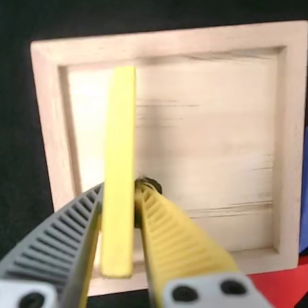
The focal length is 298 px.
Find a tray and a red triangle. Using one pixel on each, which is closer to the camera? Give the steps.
Tray: pixel (293, 124), depth ≈ 13.8 cm
Red triangle: pixel (294, 276), depth ≈ 16.2 cm
Compare the depths: 13.8 < 16.2
Answer: tray
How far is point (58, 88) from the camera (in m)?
0.133
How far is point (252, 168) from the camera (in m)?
0.146
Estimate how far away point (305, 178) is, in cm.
15.2
